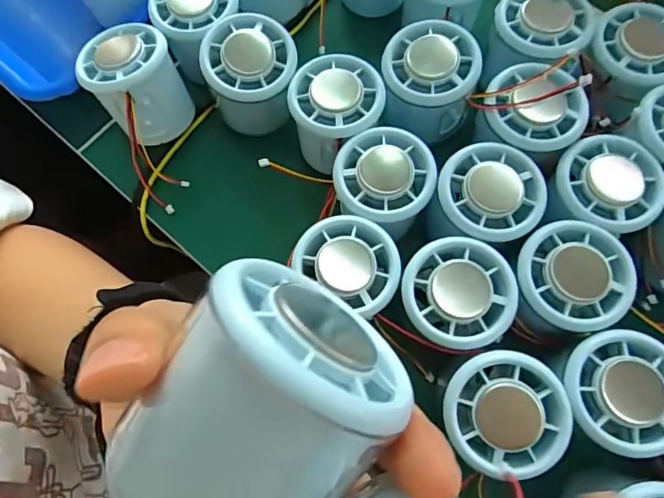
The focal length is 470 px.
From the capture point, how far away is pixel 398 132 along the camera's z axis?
0.885ft

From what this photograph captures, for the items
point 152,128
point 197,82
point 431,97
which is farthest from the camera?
point 197,82

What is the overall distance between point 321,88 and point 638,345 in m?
0.217

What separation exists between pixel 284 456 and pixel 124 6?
0.358 metres

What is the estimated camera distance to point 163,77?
290mm

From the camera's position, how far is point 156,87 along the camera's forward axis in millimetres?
288

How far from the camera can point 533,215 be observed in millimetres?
251

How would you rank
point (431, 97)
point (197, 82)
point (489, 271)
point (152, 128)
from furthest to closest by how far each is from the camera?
point (197, 82) > point (152, 128) > point (431, 97) > point (489, 271)

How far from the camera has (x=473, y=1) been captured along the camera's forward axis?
0.988 feet

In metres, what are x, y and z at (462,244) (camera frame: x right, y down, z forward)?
(0.068, -0.003, 0.247)

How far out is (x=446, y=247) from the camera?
9.75 inches

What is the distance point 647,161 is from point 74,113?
1.207 ft

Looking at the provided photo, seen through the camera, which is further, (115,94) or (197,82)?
(197,82)

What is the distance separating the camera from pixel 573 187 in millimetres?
259

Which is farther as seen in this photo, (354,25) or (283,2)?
(354,25)

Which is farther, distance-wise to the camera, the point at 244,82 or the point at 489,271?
the point at 244,82

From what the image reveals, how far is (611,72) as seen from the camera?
0.935ft

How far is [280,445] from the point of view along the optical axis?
0.099 meters

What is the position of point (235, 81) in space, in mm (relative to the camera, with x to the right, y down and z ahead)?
(-57, -100, 283)

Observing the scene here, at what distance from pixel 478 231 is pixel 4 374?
0.823ft

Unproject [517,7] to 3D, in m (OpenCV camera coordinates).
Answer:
(0.113, -0.147, 0.289)

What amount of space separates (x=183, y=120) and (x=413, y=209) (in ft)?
0.555

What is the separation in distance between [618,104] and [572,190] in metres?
0.081
